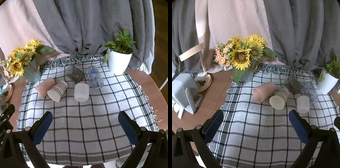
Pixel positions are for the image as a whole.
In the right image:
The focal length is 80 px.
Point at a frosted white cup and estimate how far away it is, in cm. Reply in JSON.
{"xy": [303, 104], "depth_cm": 30.0}
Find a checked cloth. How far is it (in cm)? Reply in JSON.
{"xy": [257, 129], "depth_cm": 28.8}
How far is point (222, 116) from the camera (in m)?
0.098
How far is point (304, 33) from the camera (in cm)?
32.9
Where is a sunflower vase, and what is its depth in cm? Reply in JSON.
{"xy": [244, 58], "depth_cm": 30.6}
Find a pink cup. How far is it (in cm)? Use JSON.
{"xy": [263, 91], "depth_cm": 35.1}
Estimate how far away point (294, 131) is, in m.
0.268
